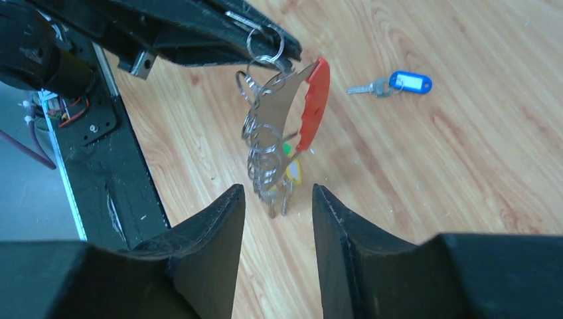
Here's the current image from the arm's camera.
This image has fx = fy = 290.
Find the left/right offset of the blue tag relative to the tips of the gripper.
A) right by 16.8 centimetres
B) left by 16.8 centimetres
A)
The blue tag: how far in front of the fingers, along the direction the hand points?
A) 12.0 centimetres
B) 20.4 centimetres
B)
